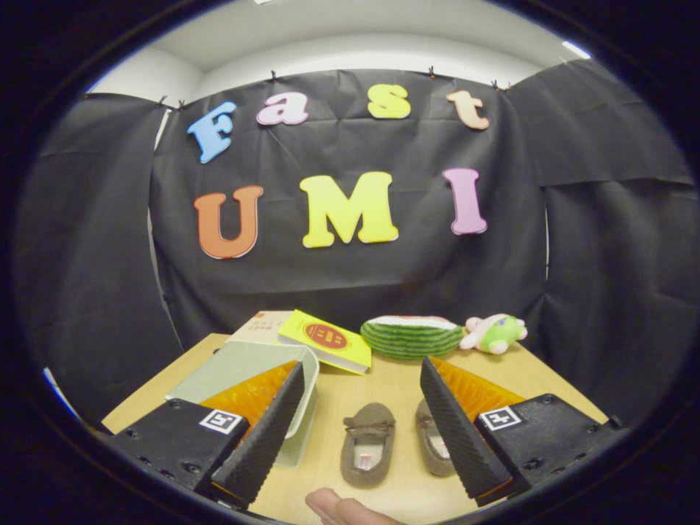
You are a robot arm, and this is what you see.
Of the light wooden tabletop at pixel (389, 386) and the pale cream book at pixel (262, 327), which has the smaller depth?
The light wooden tabletop is closer to the camera.
Please report the distance between the lens and pixel (389, 213).
Roughly 87.9 centimeters from the viewpoint.
Which is closest to the camera between pixel (284, 247) and pixel (351, 388)?
Pretty sure it's pixel (351, 388).
